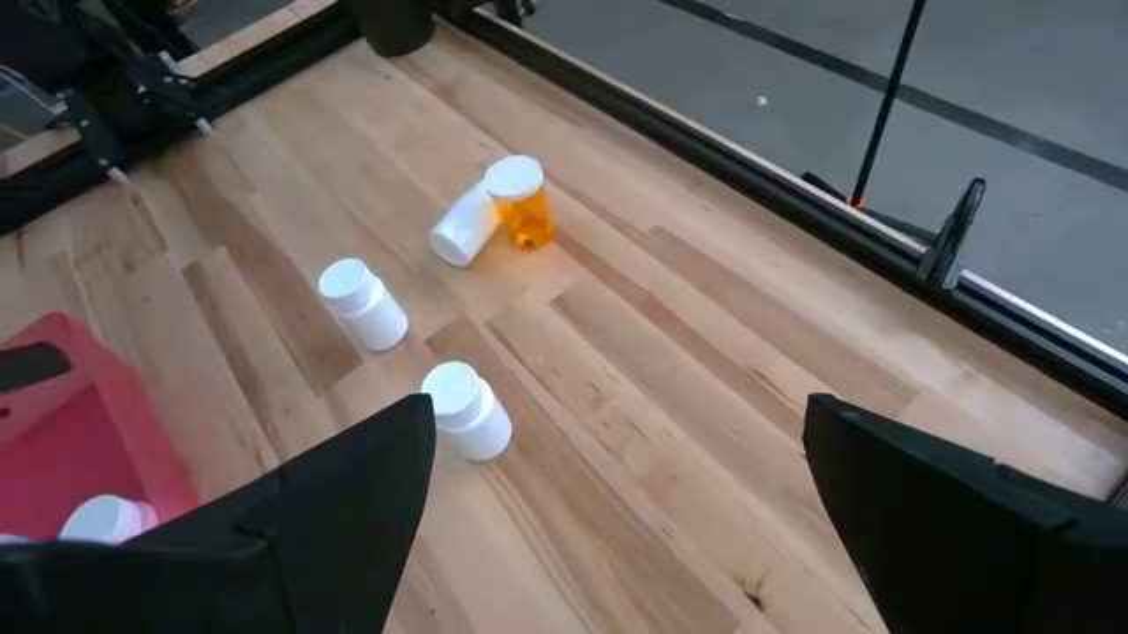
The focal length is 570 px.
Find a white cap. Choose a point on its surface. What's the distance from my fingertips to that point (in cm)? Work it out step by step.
Where the fingertips would meet: pixel (630, 414), depth ≈ 10.9 cm
White cap: pixel (515, 175), depth ≈ 43.6 cm
Forward = object depth − fingertip depth = 43.6 − 10.9 = 32.7 cm
Right of the fingertips ≈ -5.6 cm
Down from the fingertips ≈ -12.7 cm
Straight-line distance = √(forward² + right² + down²) = √(32.7² + (-5.6)² + (-12.7)²) = 35.5 cm
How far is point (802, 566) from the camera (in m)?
0.315
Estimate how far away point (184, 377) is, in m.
0.464
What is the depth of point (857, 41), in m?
1.929
